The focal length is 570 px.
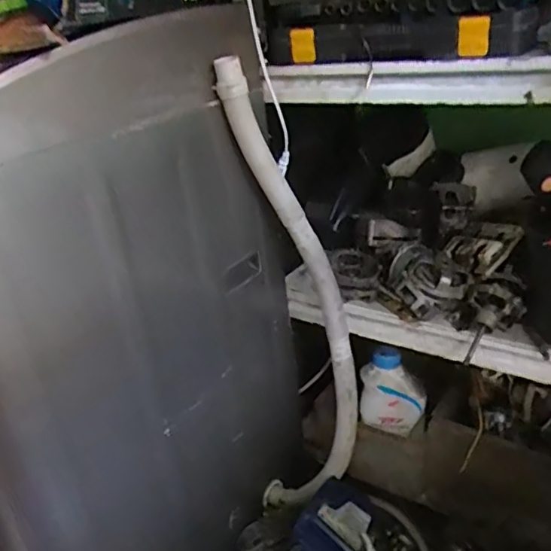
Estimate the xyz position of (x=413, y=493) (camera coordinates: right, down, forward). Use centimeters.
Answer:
(25.1, 39.5, 102.5)

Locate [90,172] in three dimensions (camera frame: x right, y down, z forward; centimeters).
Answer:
(-18.9, -10.5, 57.9)

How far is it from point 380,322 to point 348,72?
1.279 ft

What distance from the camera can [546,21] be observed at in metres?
0.753

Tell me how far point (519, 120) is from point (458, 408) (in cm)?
48.4

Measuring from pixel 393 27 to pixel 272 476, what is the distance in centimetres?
76.4

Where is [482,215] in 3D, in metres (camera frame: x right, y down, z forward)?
(0.351, -0.101, 0.957)

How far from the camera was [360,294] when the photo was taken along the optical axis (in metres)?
0.937

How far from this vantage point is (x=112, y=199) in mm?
626

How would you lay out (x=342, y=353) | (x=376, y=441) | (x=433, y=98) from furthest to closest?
(x=376, y=441), (x=342, y=353), (x=433, y=98)

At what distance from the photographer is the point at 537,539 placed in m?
0.884

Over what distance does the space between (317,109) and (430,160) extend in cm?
23.3

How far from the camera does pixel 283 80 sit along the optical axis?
809 mm

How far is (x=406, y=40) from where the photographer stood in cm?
73.7

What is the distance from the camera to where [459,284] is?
33.00 inches

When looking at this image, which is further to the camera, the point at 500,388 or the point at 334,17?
the point at 500,388

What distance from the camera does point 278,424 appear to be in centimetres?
101.1

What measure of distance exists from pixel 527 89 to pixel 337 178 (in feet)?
1.615

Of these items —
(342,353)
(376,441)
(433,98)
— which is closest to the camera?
(433,98)

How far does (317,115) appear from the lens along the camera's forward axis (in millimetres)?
1019

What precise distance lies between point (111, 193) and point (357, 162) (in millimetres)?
602

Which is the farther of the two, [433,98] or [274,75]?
[274,75]

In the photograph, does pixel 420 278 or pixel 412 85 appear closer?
pixel 412 85
